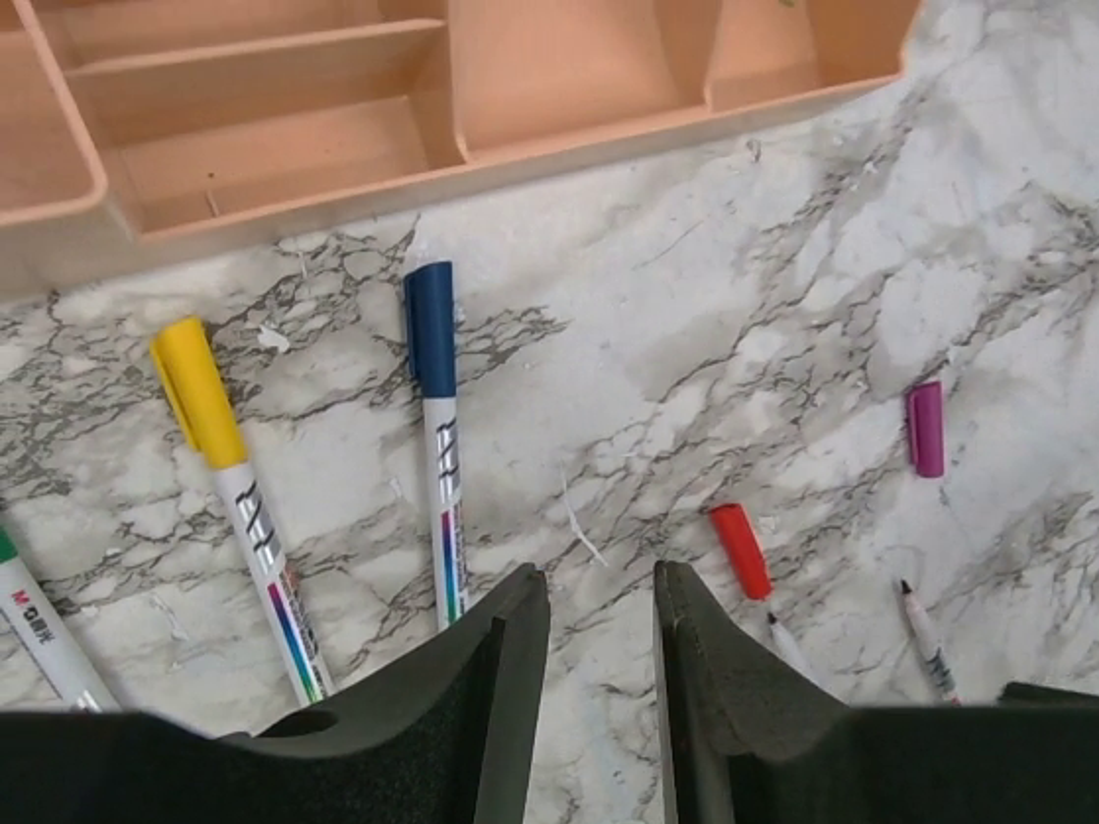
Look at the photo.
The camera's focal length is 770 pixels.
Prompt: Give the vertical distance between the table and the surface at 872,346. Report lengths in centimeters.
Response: The surface at 872,346 is 0.0 cm above the table.

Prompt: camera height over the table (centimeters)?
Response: The camera is 25.3 cm above the table.

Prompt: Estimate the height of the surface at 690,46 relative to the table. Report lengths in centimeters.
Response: Measured up from the table, the surface at 690,46 is at 4.1 cm.

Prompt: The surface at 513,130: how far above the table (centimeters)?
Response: Relative to the table, the height of the surface at 513,130 is 2.5 cm.

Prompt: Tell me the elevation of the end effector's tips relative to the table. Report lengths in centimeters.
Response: The tool tip's height over the table is 11.9 cm.

